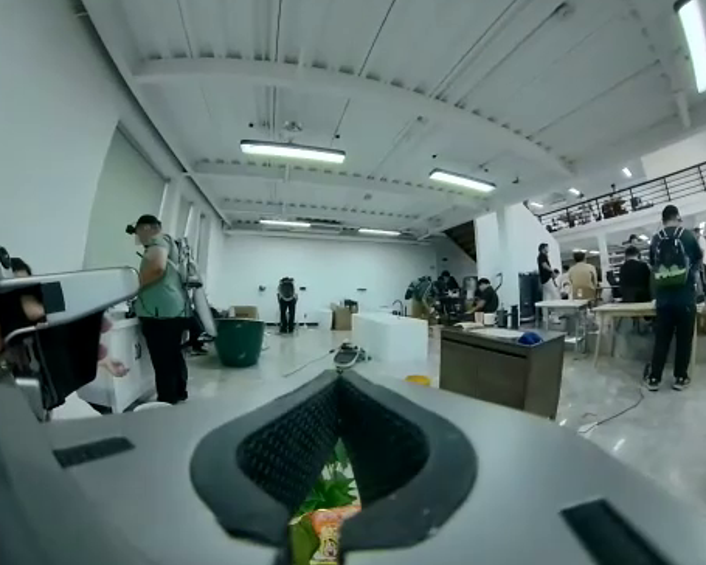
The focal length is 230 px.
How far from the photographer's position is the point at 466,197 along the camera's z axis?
424.7 centimetres

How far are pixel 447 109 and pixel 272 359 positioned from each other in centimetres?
381.6

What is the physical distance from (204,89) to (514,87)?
296.1 cm

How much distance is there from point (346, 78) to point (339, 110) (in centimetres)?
50.9

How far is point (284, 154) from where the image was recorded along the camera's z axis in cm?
229.4

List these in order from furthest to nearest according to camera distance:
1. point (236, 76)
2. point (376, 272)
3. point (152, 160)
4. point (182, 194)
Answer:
point (376, 272) → point (182, 194) → point (152, 160) → point (236, 76)

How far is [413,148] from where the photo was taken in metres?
2.73

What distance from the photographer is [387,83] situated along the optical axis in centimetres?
165.2

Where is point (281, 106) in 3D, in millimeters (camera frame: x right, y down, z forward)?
(-714, -1770, 1912)

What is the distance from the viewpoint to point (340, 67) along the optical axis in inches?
58.21

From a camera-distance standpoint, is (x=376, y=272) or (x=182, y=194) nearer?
(x=182, y=194)

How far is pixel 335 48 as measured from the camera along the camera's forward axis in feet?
4.22

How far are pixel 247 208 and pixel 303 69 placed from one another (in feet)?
11.86

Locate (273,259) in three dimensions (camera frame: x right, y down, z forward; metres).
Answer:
(-1.811, -0.496, 5.168)

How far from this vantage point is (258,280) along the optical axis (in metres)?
5.11

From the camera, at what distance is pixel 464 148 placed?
2.65 metres

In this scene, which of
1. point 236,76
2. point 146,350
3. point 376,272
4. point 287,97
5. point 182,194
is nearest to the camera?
point 236,76

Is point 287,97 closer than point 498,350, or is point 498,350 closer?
point 498,350

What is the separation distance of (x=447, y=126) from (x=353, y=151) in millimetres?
1246

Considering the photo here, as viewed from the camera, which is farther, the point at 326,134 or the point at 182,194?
the point at 182,194

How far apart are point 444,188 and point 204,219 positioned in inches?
190.29

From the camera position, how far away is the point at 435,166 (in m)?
3.21

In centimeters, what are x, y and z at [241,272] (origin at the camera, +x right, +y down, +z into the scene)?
(-253.3, -19.2, 499.6)
